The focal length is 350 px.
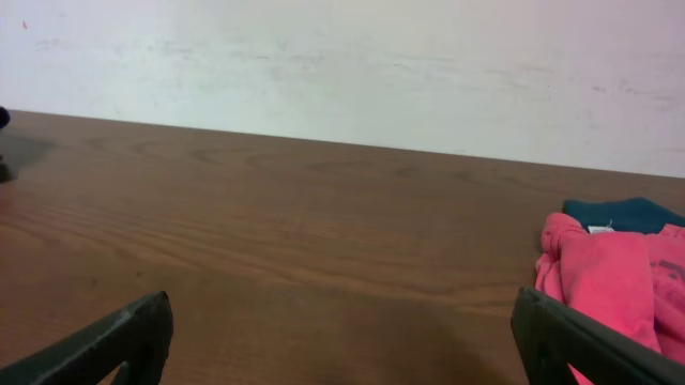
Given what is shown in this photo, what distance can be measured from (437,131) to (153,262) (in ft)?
1.442

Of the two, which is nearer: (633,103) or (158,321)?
(158,321)

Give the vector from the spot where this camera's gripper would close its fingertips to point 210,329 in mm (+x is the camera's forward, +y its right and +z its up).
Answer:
(187, -105, -79)

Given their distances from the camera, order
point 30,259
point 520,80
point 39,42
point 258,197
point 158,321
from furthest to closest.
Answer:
point 39,42 > point 520,80 > point 258,197 > point 30,259 > point 158,321

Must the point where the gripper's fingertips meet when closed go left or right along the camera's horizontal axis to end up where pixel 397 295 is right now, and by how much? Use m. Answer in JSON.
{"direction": "right", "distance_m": 0.054}

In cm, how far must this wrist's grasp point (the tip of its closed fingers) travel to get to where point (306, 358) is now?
19.5

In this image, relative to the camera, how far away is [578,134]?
52.3 centimetres

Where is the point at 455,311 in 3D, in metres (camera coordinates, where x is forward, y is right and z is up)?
(0.308, 0.103, -0.108)

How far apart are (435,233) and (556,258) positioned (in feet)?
0.403

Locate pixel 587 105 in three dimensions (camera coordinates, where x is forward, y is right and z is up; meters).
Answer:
(0.502, 0.361, 0.125)

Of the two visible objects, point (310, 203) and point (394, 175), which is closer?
point (310, 203)

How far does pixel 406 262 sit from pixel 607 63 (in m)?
0.404

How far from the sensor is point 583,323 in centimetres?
7.2

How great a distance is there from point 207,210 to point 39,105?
538mm

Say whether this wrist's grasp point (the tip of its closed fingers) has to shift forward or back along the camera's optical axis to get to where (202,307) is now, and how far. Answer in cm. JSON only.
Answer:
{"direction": "forward", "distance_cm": 20.6}

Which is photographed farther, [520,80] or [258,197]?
[520,80]

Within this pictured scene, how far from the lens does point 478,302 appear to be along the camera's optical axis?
0.319m

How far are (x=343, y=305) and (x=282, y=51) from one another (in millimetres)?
407

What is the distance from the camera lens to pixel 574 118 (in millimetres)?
513

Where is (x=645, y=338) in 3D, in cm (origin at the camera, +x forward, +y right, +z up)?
(26.0, 23.2, -11.1)

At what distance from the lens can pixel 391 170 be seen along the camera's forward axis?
0.538 meters

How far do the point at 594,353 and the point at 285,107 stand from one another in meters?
0.567

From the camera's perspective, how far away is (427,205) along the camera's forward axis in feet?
1.500

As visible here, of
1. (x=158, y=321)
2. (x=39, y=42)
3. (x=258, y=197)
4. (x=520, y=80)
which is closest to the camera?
(x=158, y=321)

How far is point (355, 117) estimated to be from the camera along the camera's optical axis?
57.3 cm

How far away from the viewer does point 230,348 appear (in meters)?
0.268

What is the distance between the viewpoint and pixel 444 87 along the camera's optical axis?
52.5 centimetres
